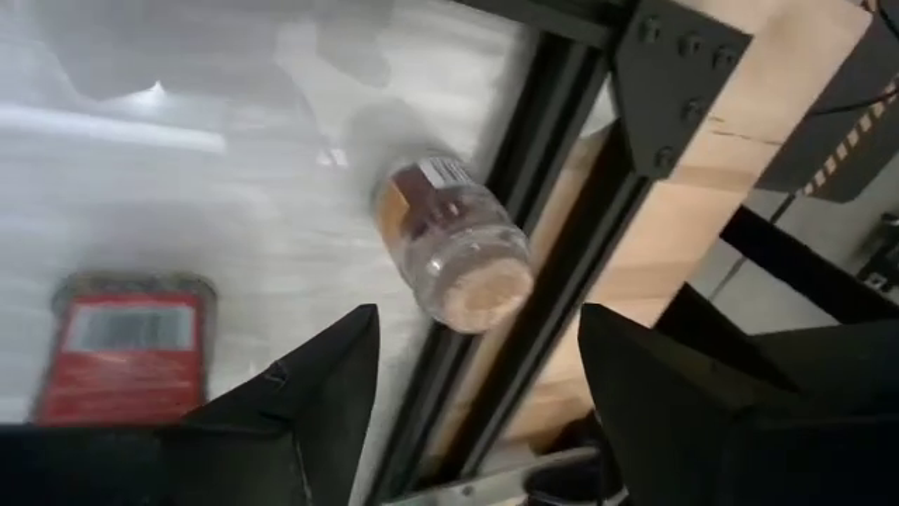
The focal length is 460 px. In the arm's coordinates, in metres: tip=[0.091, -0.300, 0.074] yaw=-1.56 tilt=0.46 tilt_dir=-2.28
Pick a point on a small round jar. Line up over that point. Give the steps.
Small round jar: pixel (450, 242)
Going straight down, the gripper lands at: (448, 256)
Error right in the image ≈ 0.002 m
Error up in the image ≈ 0.002 m
Image right, in the arm's axes = (cos(yaw), sin(yaw)) = (cos(-1.56), sin(-1.56)) = (0.011, -1.000)
Image up, in the arm's axes = (-sin(yaw), cos(yaw)) = (1.000, 0.011)
Move = error right × image right + error up × image up = 0.002 × (0.011, -1.000) + 0.002 × (1.000, 0.011) = (0.002, -0.002) m
Goal = tip + move = (0.091, -0.300) + (0.002, -0.002) = (0.093, -0.302) m
Distance to move = √(0.002² + (-0.002)²) = 0.003 m
Already lined up (within 0.02 m)? 0.003 < 0.02, so yes
